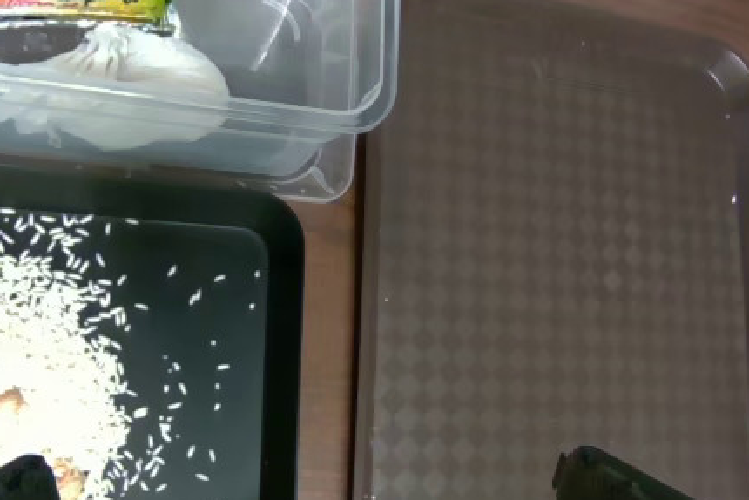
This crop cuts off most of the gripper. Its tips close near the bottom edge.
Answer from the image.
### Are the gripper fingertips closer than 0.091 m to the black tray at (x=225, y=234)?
no

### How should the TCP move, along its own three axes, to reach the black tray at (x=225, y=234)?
left 0.041 m, down 0.039 m and forward 0.215 m

